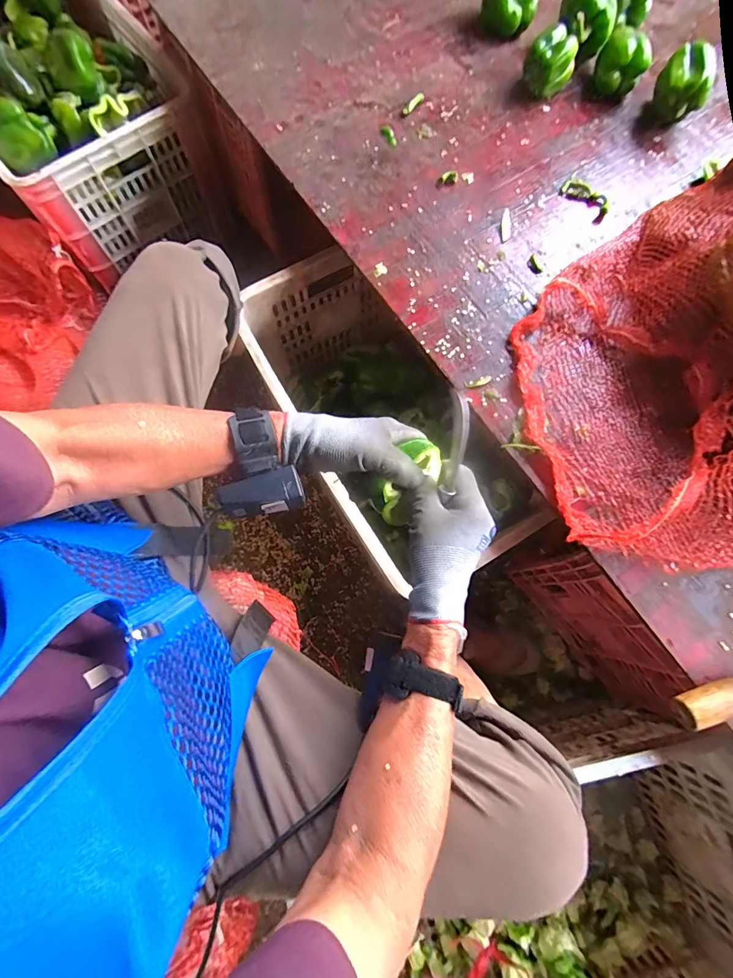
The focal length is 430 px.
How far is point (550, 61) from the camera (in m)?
0.603
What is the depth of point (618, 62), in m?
0.605
